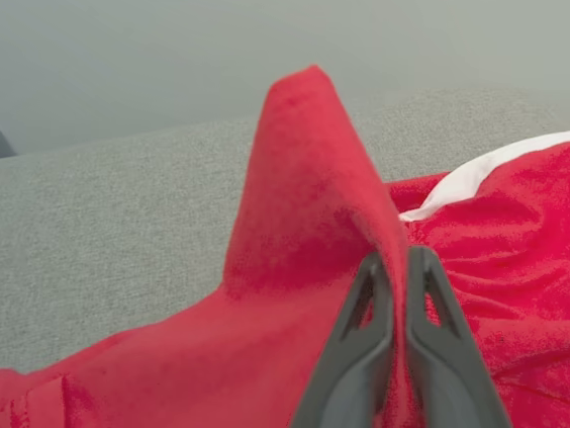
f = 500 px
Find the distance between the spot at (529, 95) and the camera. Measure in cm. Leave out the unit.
41.8

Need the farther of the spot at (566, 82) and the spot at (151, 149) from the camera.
spot at (566, 82)

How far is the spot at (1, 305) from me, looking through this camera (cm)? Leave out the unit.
28.9

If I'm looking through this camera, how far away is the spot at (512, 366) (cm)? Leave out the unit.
18.1

